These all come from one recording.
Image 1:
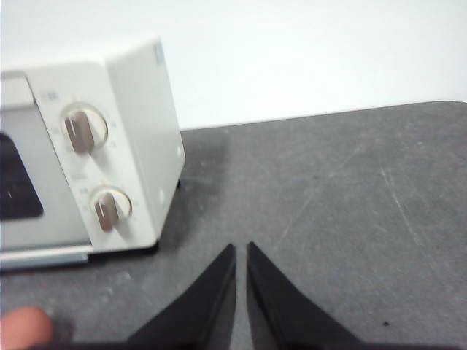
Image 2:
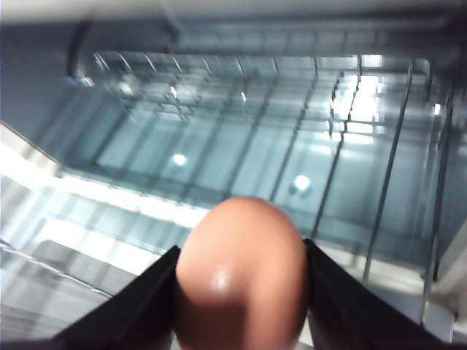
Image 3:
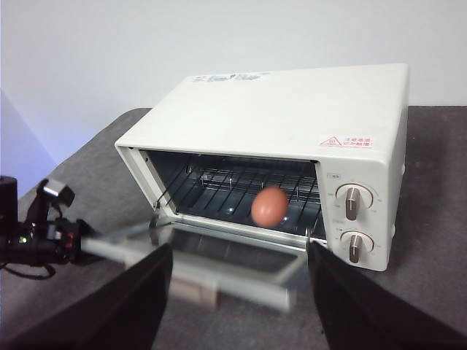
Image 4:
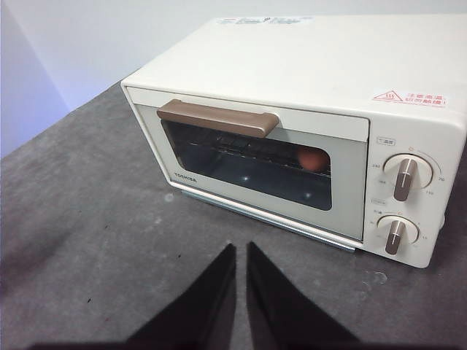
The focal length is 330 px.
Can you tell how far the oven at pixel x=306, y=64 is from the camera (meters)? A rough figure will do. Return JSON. {"result_m": 0.34}
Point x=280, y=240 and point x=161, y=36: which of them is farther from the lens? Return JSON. {"result": "point x=161, y=36"}
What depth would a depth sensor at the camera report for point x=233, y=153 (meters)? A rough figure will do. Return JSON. {"result_m": 0.54}
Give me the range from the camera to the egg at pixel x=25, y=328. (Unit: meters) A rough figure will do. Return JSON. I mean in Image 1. {"result_m": 0.24}
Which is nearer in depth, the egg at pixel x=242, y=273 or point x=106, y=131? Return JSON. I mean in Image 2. {"result": "egg at pixel x=242, y=273"}
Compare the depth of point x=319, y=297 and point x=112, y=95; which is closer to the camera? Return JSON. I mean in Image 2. {"result": "point x=319, y=297"}
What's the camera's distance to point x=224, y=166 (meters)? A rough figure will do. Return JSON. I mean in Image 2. {"result_m": 0.26}
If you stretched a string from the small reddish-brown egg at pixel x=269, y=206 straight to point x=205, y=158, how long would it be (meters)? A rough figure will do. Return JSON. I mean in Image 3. {"result_m": 0.22}
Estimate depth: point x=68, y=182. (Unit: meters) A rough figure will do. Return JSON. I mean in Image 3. {"result_m": 0.81}
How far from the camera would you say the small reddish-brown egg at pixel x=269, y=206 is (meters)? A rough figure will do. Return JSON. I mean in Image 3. {"result_m": 0.44}
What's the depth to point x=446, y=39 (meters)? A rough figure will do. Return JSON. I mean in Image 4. {"result_m": 0.32}
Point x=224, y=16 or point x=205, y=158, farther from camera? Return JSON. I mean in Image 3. {"result": "point x=224, y=16"}
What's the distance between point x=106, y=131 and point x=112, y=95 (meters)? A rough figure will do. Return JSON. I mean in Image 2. {"result_m": 0.03}
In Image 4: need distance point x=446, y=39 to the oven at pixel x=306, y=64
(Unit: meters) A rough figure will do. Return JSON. {"result_m": 0.13}
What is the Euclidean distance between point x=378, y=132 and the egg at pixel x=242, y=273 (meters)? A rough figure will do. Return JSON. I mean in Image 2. {"result_m": 0.19}
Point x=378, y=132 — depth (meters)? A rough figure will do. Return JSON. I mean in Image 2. {"result_m": 0.24}
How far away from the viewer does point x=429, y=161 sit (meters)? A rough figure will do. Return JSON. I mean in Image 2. {"result_m": 0.21}
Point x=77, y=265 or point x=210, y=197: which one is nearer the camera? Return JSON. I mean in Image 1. {"result": "point x=77, y=265"}
